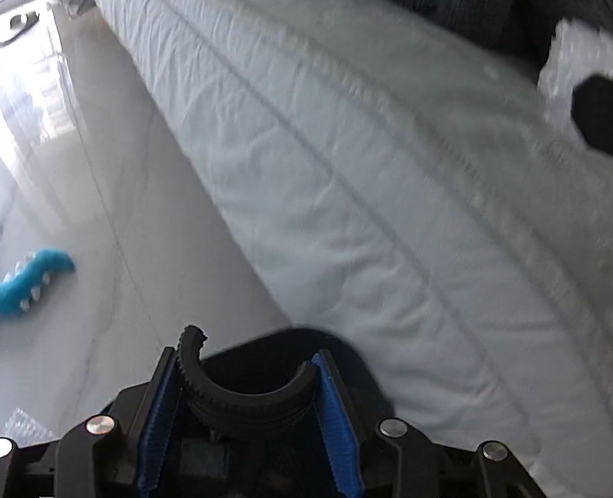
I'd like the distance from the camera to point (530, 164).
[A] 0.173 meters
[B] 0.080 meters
[A]

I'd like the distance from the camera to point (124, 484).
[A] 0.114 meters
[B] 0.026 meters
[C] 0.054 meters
[C]

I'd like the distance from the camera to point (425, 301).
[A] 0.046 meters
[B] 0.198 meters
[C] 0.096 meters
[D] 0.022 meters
[B]

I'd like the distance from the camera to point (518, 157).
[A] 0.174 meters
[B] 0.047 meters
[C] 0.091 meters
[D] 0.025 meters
[A]

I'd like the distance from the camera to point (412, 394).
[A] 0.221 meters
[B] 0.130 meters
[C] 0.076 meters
[A]

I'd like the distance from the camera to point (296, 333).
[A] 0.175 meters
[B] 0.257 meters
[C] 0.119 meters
[B]

